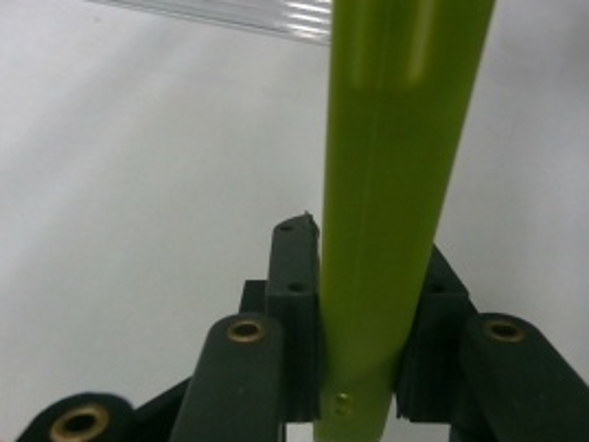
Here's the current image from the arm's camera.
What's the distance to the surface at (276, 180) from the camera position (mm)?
Estimated at 202mm.
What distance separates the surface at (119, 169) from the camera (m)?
That's 0.206m.
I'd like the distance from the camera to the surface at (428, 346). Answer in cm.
Its depth is about 7.7cm.
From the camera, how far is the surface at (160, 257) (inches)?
Close to 7.1in.
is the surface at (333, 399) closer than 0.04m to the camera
No.
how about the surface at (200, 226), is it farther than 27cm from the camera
No.
